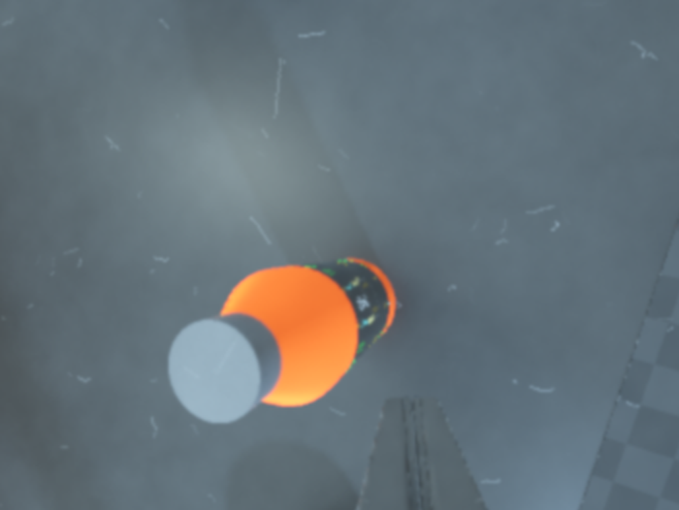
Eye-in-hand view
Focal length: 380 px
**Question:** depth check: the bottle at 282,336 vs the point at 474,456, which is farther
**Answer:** The point at 474,456.

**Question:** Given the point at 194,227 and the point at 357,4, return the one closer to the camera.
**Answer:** The point at 357,4.

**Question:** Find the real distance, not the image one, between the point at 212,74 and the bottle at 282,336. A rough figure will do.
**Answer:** 21 cm.

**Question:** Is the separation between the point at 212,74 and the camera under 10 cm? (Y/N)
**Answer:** N.

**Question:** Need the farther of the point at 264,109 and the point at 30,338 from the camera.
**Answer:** The point at 30,338.

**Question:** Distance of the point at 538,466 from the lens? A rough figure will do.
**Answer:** 20 cm.

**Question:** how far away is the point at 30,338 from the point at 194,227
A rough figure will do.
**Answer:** 18 cm.

